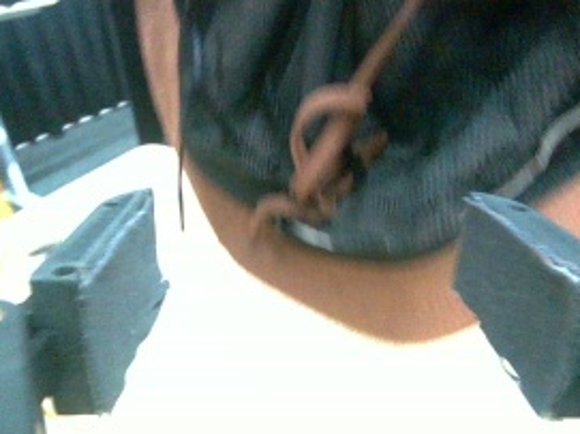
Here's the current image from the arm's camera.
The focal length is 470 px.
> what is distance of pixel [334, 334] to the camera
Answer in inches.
About 14.6 inches.
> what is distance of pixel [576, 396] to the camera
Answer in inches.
About 3.0 inches.
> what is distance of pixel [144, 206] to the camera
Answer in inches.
About 3.6 inches.
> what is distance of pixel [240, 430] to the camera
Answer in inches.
About 11.9 inches.
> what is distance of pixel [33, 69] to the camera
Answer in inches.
About 85.8 inches.
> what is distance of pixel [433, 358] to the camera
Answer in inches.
About 13.7 inches.
